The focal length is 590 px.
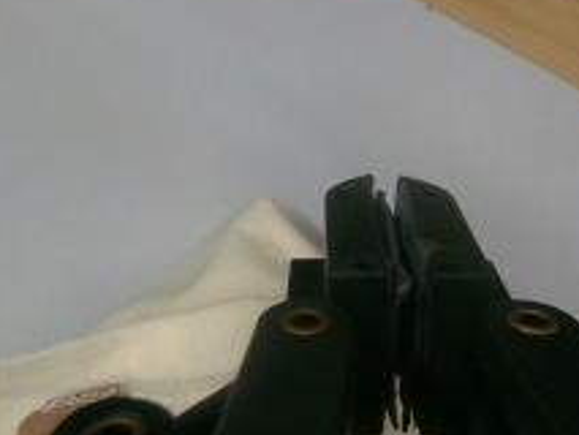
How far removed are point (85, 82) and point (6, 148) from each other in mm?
43

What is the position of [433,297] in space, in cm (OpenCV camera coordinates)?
(1.9, 1.0, 7.7)

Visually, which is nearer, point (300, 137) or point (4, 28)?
point (300, 137)

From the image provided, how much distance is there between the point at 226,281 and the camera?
0.194 meters

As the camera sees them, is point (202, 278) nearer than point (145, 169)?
Yes

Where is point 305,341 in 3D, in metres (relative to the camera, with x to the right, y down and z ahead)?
(0.002, 0.015, 0.070)

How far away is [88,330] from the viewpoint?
7.70 inches

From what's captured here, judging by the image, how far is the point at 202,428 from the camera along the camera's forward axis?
0.068 meters

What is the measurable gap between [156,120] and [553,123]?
6.18 inches

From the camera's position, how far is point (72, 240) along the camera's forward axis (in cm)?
21.6

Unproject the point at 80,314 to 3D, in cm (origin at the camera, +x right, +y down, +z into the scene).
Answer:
(-6.9, 3.2, 20.0)

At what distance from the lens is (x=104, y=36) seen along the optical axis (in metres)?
0.275

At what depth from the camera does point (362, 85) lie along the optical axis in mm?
241

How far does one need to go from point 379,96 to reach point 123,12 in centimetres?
13.4

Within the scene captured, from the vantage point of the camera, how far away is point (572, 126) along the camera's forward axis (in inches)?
8.60

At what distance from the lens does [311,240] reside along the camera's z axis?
0.205m

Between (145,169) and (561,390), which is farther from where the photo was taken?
(145,169)

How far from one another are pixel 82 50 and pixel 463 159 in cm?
17.6

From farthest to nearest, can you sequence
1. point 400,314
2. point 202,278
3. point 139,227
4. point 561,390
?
point 139,227, point 202,278, point 400,314, point 561,390

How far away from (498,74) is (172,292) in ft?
0.507

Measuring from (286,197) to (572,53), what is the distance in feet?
0.526

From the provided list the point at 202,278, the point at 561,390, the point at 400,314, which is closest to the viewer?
the point at 561,390

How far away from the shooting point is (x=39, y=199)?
22.7 centimetres
